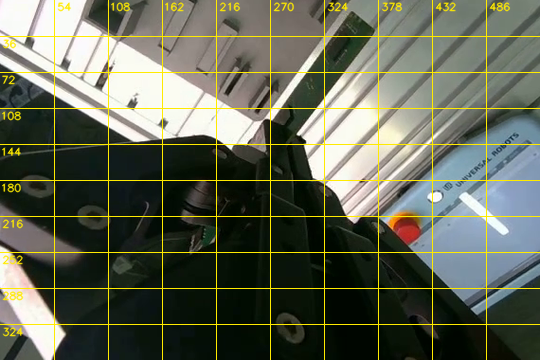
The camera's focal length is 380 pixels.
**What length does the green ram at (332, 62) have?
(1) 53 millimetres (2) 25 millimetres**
(1)

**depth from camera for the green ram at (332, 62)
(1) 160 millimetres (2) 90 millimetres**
(1)

